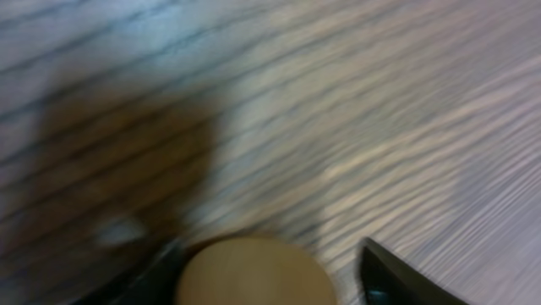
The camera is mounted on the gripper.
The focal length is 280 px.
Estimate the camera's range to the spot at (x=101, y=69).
approximately 7.9 cm
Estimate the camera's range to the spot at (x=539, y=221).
approximately 22.3 cm
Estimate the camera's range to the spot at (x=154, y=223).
approximately 9.3 cm
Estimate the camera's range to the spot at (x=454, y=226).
approximately 17.1 cm
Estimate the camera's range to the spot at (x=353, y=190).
approximately 12.9 cm
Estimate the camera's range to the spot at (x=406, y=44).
approximately 12.7 cm
